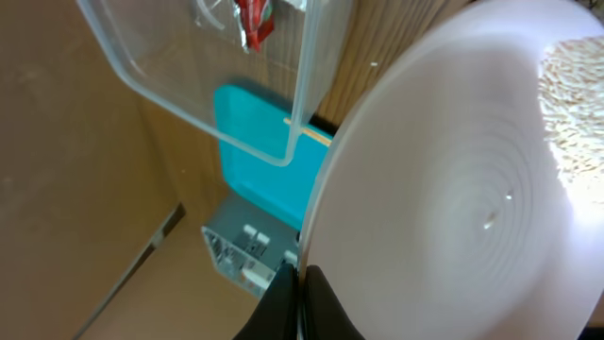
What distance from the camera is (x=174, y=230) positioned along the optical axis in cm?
109.2

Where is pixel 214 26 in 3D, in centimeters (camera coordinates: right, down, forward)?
(-8.7, -14.7, 31.5)

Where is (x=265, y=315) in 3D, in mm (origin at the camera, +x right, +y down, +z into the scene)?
(-7, 30, 63)

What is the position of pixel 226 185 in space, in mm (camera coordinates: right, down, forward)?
(-155, 36, 658)

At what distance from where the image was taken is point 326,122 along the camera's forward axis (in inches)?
13.31

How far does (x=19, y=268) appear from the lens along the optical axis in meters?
0.517

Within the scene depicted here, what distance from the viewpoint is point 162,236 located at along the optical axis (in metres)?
1.027

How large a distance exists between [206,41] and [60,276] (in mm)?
612

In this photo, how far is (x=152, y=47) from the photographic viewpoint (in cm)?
28.7

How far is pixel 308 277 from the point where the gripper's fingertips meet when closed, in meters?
0.014

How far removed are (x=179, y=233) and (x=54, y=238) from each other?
55.1cm

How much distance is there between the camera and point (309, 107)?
0.209 m

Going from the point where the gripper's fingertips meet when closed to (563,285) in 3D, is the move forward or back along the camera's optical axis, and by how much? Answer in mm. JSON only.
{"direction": "forward", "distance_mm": 65}

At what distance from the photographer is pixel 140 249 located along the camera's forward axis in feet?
2.956

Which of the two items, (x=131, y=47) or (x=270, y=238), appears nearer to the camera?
(x=131, y=47)

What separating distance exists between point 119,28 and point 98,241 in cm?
59.7

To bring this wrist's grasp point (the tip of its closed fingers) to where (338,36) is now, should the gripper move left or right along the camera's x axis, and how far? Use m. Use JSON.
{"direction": "right", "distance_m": 0.031}

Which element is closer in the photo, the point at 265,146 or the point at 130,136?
the point at 265,146

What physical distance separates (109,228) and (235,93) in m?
0.525

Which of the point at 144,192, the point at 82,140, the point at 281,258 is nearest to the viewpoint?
the point at 82,140

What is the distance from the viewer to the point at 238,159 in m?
0.522

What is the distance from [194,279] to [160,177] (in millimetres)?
442

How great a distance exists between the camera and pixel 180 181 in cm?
82.7

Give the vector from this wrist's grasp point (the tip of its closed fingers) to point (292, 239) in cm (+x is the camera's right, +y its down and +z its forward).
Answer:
(-1.4, 10.6, 51.5)

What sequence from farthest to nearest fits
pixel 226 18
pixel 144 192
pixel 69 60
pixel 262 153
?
pixel 144 192 > pixel 69 60 > pixel 226 18 > pixel 262 153

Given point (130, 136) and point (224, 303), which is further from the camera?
point (224, 303)

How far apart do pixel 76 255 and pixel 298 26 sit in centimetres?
67.2
